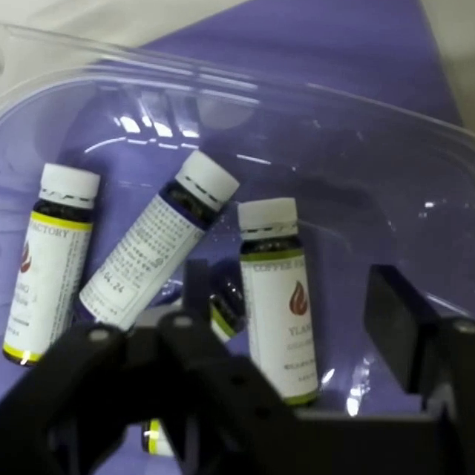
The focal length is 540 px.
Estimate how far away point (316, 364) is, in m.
0.22
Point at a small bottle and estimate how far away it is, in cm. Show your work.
Pixel: (61, 223)
Edges: (21, 260), (81, 273)
Size in the image = √((81 - 21)² + (273 - 260)²) = 61 px
True size ≈ 2.4 cm
Distance from the camera = focal length × true size / size in the image = 540 × 2.4 / 61 = 21.2 cm
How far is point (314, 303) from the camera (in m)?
0.22
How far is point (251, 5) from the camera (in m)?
0.21
